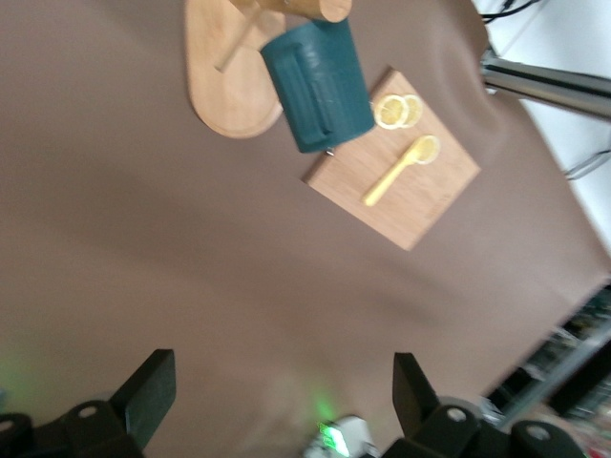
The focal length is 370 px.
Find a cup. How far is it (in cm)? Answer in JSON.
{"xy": [318, 86], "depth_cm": 29.4}
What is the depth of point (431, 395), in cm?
11.7
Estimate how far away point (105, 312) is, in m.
0.636
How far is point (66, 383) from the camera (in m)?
0.681
